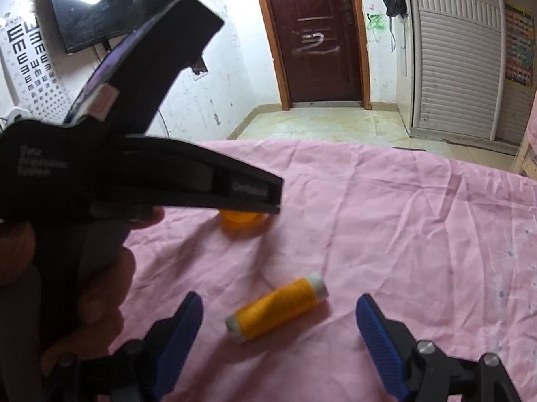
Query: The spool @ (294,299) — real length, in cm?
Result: I make the spool @ (294,299) about 5.6 cm.
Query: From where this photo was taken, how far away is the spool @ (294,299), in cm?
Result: The depth is 12.7 cm.
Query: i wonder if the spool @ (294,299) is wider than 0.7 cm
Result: Yes
